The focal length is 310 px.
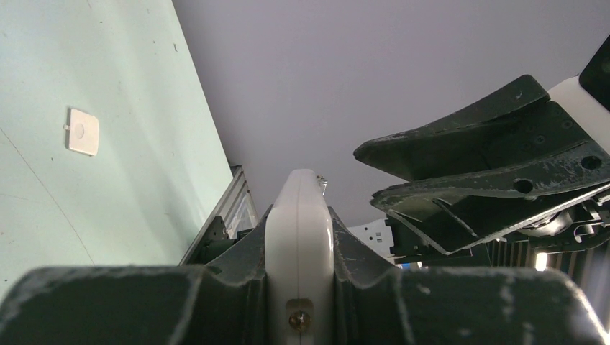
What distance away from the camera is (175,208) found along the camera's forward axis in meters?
0.508

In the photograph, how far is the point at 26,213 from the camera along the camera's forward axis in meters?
0.279

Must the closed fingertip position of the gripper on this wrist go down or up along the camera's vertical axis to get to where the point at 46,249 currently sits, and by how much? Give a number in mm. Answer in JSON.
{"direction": "down", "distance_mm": 54}

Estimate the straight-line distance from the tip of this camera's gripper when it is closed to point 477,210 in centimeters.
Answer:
11.6

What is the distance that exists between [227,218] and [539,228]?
0.578 metres

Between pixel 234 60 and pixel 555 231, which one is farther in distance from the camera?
pixel 234 60

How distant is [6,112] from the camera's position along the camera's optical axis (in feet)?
0.911

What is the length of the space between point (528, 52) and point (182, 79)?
2.356 feet

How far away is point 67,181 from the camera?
1.070 feet

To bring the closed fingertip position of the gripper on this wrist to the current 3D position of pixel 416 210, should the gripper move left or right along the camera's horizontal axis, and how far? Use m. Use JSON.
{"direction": "right", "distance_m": 0.067}

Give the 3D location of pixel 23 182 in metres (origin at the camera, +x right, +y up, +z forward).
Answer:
(-0.261, -0.009, 0.282)

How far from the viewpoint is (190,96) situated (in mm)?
625

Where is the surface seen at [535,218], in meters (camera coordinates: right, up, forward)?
(0.135, -0.027, 0.181)

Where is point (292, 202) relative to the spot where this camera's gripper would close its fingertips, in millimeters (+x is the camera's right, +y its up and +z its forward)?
(-2, 11, -67)

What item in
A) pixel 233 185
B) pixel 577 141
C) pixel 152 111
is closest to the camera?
pixel 577 141

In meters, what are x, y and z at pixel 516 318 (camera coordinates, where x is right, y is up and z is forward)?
(0.021, -0.015, 0.031)

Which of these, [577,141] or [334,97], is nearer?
[577,141]

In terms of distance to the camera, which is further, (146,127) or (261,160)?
(261,160)

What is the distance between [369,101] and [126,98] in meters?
0.494

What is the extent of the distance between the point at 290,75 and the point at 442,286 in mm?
711

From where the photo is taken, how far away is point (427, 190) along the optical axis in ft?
0.555

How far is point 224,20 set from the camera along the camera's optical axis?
666 mm

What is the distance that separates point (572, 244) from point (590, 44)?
1.976ft

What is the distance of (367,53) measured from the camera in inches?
26.56

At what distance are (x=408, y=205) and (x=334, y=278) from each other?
11.3 cm

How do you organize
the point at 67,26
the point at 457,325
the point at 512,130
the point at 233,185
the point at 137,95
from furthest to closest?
the point at 233,185
the point at 137,95
the point at 67,26
the point at 512,130
the point at 457,325

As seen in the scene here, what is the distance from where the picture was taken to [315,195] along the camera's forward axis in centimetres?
9.5
